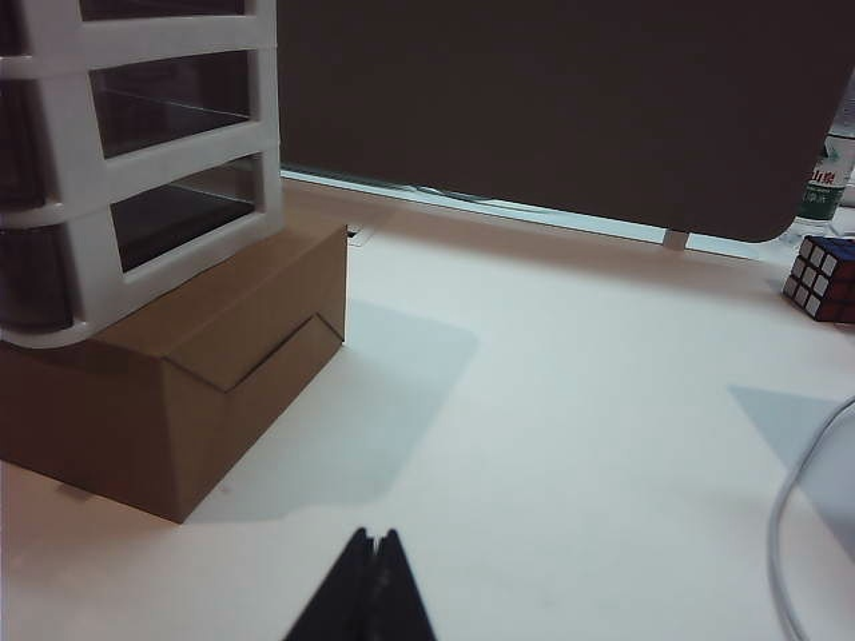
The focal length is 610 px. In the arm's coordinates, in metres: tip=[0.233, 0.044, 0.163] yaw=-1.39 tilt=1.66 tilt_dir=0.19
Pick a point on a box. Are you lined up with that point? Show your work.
Box: pixel (175, 387)
Spot straight below the gripper: below the image
Offset right in the image ≈ -0.092 m
Offset up in the image ≈ 0.139 m
Image right, in the arm's axes = (cos(yaw), sin(yaw)) = (cos(-1.39), sin(-1.39)) = (0.180, -0.984)
Image up, in the arm's axes = (-sin(yaw), cos(yaw)) = (0.984, 0.180)
Move = offset right * image right + offset up * image up = -0.092 * (0.180, -0.984) + 0.139 * (0.984, 0.180) = (0.120, 0.116) m
Goal = tip + move = (0.233, 0.044) + (0.120, 0.116) = (0.353, 0.160) m
Length of the move = sqrt(0.120^2 + 0.116^2) = 0.167 m
Lined up (within 0.02 m)? 0.167 >= 0.02, so no
